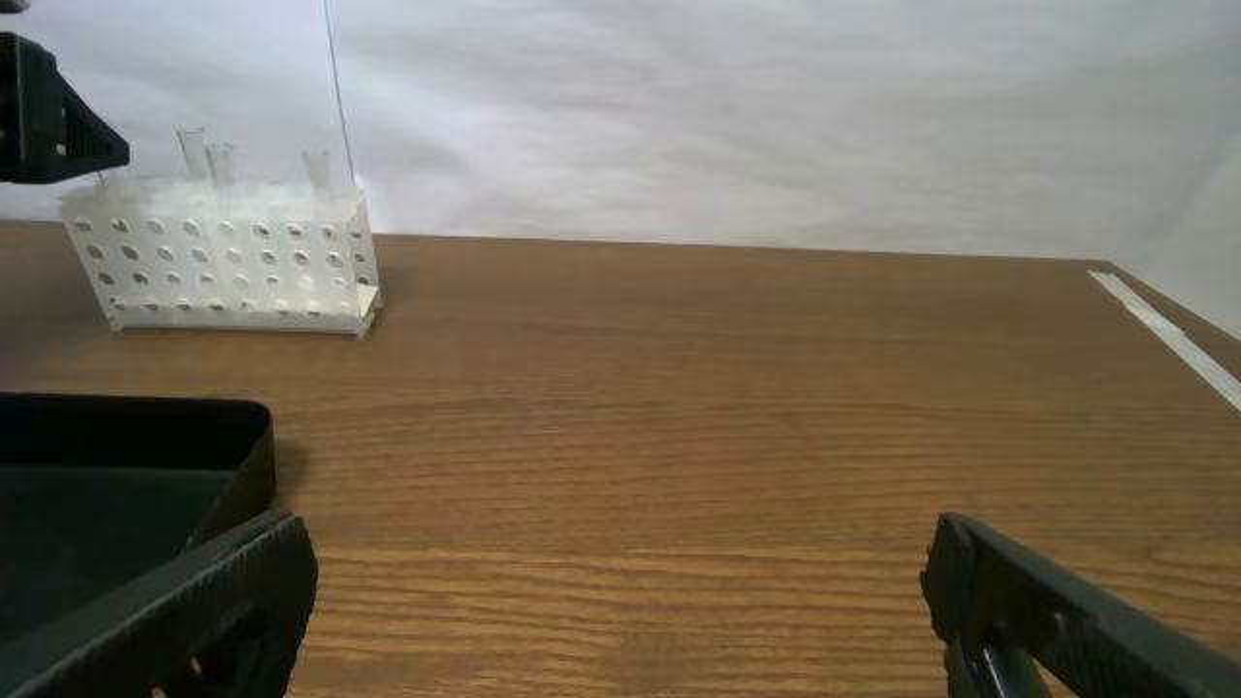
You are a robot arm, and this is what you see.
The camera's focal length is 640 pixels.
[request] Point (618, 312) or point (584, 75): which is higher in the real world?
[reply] Point (584, 75) is higher.
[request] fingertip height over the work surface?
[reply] The drop is 6.7 in.
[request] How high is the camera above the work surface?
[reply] The camera is at 9.8 in.
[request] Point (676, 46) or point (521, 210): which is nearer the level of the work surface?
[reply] It's point (521, 210).
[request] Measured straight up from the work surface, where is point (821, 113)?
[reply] Its height is 5.2 in.
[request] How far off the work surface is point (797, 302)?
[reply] It's 0.0 in up.
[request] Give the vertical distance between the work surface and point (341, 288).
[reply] It's 1.5 in up.
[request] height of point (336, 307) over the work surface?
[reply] Its height is 0.9 in.
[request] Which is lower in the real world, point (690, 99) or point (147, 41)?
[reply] It's point (690, 99).
